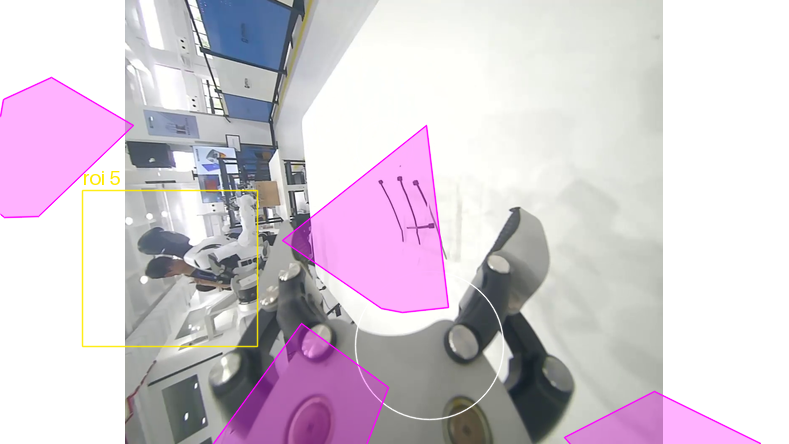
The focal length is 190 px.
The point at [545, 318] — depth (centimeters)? 14.5 centimetres
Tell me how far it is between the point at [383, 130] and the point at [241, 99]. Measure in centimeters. 466.3 centimetres
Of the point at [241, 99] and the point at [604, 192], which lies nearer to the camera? The point at [604, 192]
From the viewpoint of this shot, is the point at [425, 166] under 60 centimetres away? Yep
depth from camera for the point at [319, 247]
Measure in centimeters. 69.1 centimetres
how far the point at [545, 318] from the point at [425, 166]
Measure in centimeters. 18.1 centimetres
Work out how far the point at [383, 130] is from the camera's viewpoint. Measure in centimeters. 28.5 centimetres
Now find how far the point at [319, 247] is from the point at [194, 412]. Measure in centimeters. 559.0 centimetres
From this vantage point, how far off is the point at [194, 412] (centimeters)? 324.9 centimetres
